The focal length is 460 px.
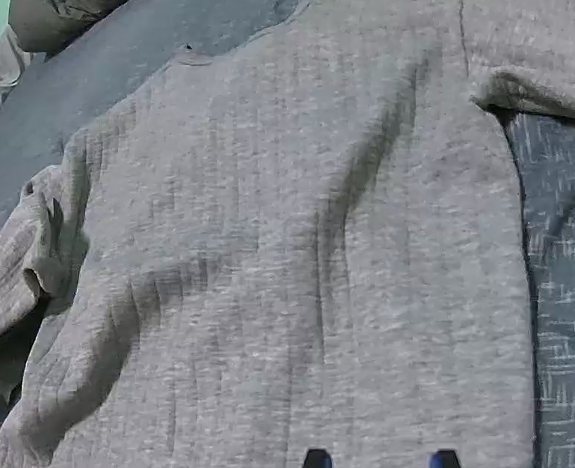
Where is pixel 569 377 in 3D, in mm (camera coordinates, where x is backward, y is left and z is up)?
(-162, -119, -57)

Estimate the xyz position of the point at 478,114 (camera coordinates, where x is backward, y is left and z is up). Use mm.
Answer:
(-249, -107, 75)

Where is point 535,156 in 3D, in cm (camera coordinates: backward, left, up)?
(-23.4, -13.7, 5.1)

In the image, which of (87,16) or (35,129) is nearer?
(35,129)

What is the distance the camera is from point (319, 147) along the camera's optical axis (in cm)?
30.7

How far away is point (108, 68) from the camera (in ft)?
2.215

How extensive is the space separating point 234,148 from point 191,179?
43 millimetres

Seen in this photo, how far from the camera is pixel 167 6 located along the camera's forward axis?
69.4 centimetres

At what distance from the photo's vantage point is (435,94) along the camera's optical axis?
279 mm

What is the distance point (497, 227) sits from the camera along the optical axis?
0.694 feet

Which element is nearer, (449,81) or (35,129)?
(449,81)

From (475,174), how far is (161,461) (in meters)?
0.246

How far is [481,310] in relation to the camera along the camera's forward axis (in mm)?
193

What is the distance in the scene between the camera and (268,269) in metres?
0.278

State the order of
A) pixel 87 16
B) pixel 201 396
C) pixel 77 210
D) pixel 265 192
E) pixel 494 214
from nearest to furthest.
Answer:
pixel 494 214
pixel 201 396
pixel 265 192
pixel 77 210
pixel 87 16

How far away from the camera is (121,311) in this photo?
1.030ft

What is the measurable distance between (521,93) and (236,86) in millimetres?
247

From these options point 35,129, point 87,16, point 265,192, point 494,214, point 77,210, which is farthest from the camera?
point 87,16

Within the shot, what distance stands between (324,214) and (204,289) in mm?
93

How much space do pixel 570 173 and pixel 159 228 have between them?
0.960 feet

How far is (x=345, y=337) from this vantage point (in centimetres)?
22.6

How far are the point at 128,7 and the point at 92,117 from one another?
394 mm

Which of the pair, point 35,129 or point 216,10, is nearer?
point 216,10
